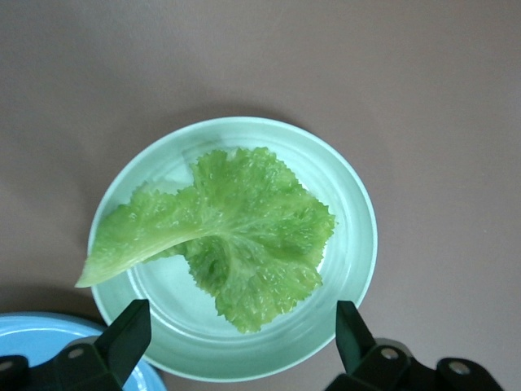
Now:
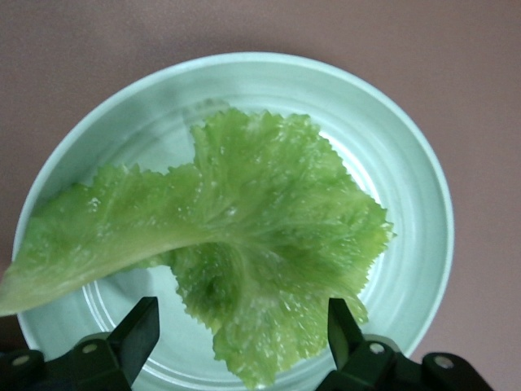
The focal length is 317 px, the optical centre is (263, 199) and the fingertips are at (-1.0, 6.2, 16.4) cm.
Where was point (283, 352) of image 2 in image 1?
[265, 310]
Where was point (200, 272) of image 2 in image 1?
[204, 257]
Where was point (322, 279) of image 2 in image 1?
[289, 258]
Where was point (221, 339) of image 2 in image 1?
[219, 300]
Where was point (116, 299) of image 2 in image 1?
[149, 279]
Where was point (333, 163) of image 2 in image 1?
[288, 177]
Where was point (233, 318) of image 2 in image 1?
[226, 285]
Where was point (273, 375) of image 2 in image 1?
[259, 326]
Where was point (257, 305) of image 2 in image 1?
[241, 275]
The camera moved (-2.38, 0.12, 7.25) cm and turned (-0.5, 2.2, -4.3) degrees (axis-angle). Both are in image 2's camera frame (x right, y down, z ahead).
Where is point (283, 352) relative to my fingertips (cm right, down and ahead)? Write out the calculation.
Same point in image 1: (265, 310)
Lens distortion: small
Corrected for the turn = (265, 310) rotated by (0.5, -2.2, 4.3) degrees = (245, 306)
Disparity in y = 306 − 352 = -46 px
Pixels from centre = 306 − 199 = 107 px
Depth = (focal length × move down − pixels from centre × move ahead) ÷ disparity = (317 × 0.12 − 107 × 7.25) ÷ (-46) = (38.04 − 775.75) ÷ (-46) = -737.71 ÷ (-46) = 16.0 cm
Right of the camera = (x − centre x) × depth ÷ focal length = (283 − 263) × 16.0 ÷ 317 = 1.0 cm
Down from the camera = (y − centre y) × depth ÷ focal length = (352 − 199) × 16.0 ÷ 317 = 7.7 cm
Offset = (right, down, depth) − fingertips = (1.0, 7.7, 16.0) − (-1.0, 6.2, 16.4) = (2.0, 1.5, -0.4) cm
Between the fingers? maybe
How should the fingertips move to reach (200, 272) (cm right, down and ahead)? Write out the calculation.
Same point in image 1: (204, 257)
Lens distortion: small
Corrected for the turn = (204, 257) rotated by (0.5, -2.2, 4.3) degrees = (187, 250)
Disparity in y = 250 − 272 = -22 px
Pixels from centre = 250 − 199 = 51 px
Depth = (focal length × move down − pixels from centre × move ahead) ÷ disparity = (317 × 0.12 − 51 × 7.25) ÷ (-22) = (38.04 − 369.75) ÷ (-22) = -331.71 ÷ (-22) = 15.1 cm
Right of the camera = (x − centre x) × depth ÷ focal length = (200 − 263) × 15.1 ÷ 317 = -3.0 cm
Down from the camera = (y − centre y) × depth ÷ focal length = (272 − 199) × 15.1 ÷ 317 = 3.5 cm
Offset = (right, down, depth) − fingertips = (-3.0, 3.5, 15.1) − (-1.0, 6.2, 16.4) = (-2.0, -2.7, -1.3) cm
Between the fingers? no
